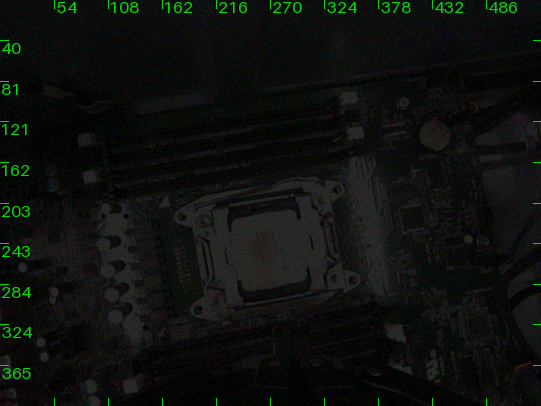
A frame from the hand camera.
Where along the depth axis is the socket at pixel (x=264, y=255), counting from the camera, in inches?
7.7
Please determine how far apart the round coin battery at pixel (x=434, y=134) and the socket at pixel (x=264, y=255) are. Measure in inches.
5.1
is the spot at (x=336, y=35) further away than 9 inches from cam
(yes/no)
No
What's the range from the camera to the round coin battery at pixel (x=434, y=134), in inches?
8.2
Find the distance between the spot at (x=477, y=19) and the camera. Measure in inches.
6.2
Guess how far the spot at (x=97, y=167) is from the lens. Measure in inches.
7.3
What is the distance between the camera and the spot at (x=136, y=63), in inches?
5.8
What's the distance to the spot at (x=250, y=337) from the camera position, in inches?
7.8
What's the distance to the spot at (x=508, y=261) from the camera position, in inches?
7.5
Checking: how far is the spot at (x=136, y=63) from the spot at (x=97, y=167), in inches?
2.6
